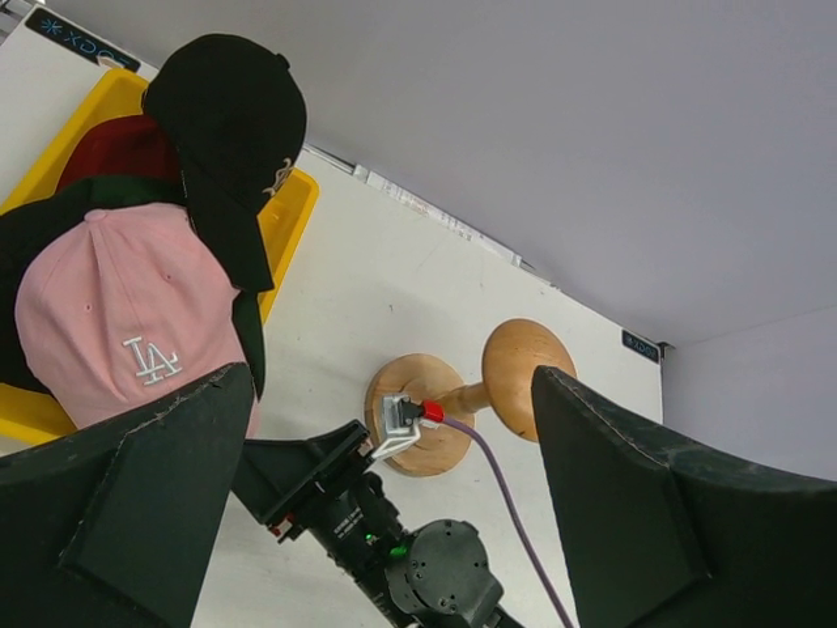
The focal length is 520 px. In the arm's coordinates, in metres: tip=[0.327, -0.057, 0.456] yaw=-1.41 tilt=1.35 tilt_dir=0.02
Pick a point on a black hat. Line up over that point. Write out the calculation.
Black hat: at (225, 97)
Spot straight below the gripper: (149, 493)
Error right in the image ≈ -0.032 m, ignoring height (the point only appears right of the landing spot because of the viewpoint)
Error up in the image ≈ 0.300 m
Image right, in the arm's axes = (cos(yaw), sin(yaw)) = (cos(-1.41), sin(-1.41)) = (0.160, -0.987)
Image up, in the arm's axes = (-sin(yaw), cos(yaw)) = (0.987, 0.160)
Move = error right × image right + error up × image up = -0.032 × (0.160, -0.987) + 0.300 × (0.987, 0.160) = (0.291, 0.080) m
Target = tip + move = (0.327, -0.057) + (0.291, 0.080) = (0.618, 0.023) m
Length of the move = √(0.291² + 0.080²) = 0.302 m
Lined up already (within 0.02 m)? 0.302 ≥ 0.02, so no
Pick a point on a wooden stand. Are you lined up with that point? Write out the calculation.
Wooden stand: at (521, 346)
Spot straight below the gripper: (149, 493)
Error right in the image ≈ 0.262 m
Error up in the image ≈ 0.132 m
Image right, in the arm's axes = (cos(yaw), sin(yaw)) = (cos(-1.41), sin(-1.41)) = (0.160, -0.987)
Image up, in the arm's axes = (-sin(yaw), cos(yaw)) = (0.987, 0.160)
Move = error right × image right + error up × image up = 0.262 × (0.160, -0.987) + 0.132 × (0.987, 0.160) = (0.172, -0.237) m
Target = tip + move = (0.327, -0.057) + (0.172, -0.237) = (0.499, -0.294) m
Length of the move = √(0.172² + (-0.237)²) = 0.293 m
Lined up (within 0.02 m)? 0.293 ≥ 0.02, so no
